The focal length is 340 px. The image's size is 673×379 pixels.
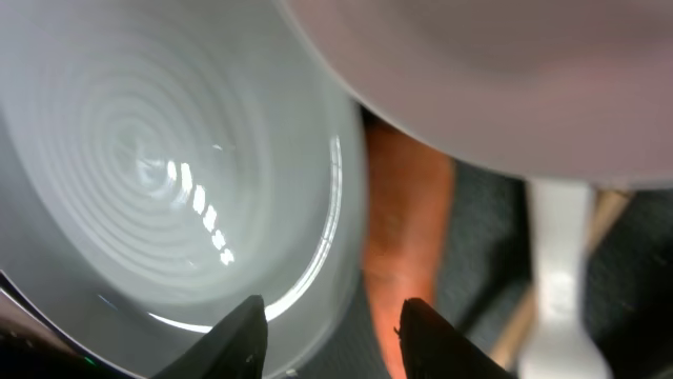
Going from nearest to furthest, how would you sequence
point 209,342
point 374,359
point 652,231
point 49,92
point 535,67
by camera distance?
point 209,342 < point 535,67 < point 652,231 < point 49,92 < point 374,359

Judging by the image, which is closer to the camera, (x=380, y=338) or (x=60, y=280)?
(x=380, y=338)

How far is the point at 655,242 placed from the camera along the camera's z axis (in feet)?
0.386

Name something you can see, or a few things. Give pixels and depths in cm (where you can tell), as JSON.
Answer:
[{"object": "carrot", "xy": [405, 227], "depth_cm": 10.9}, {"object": "pale bowl", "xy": [505, 73]}]

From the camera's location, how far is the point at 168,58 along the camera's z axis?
125mm

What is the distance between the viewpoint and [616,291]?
0.129 meters

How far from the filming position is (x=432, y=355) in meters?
0.069

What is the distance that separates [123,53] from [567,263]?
174mm

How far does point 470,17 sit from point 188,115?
10.5cm

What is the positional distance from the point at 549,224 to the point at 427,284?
0.147 ft

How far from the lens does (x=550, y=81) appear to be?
0.094 meters

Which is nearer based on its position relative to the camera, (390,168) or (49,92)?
(390,168)

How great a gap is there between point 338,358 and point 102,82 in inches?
6.75

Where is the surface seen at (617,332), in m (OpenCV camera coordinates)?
(0.114, 0.058, 0.136)

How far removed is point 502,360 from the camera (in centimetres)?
13.0

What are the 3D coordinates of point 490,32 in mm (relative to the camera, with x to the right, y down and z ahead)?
(45, -44, 96)

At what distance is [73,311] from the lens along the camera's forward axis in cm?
19.2

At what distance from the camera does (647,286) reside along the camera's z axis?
0.125 meters
